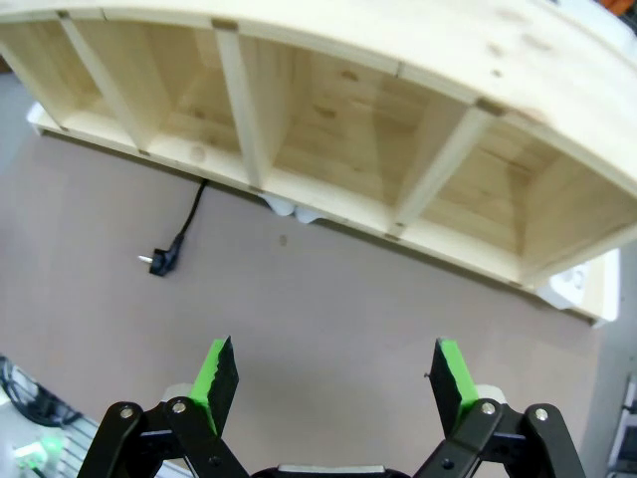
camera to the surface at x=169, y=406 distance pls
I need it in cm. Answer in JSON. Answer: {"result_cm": 9.5}
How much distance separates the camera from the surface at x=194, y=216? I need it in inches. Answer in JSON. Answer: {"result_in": 20.4}
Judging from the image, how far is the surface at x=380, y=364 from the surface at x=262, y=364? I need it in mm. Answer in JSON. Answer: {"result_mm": 160}
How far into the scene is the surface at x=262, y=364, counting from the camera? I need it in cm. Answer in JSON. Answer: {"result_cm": 46.2}
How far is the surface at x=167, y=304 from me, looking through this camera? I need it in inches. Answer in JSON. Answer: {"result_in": 18.7}
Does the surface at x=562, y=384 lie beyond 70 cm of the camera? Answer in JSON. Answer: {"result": false}
